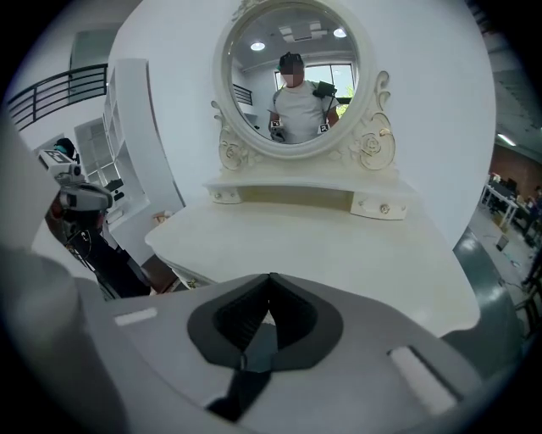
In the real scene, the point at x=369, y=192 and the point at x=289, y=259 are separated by 25.9 centimeters, point to point.
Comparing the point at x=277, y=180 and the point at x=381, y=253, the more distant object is the point at x=277, y=180.
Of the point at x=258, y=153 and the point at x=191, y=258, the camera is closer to the point at x=191, y=258.
